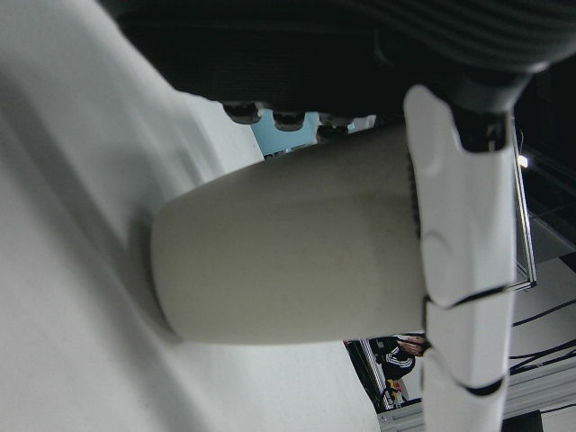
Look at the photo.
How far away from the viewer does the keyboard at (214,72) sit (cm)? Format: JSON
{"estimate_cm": null}
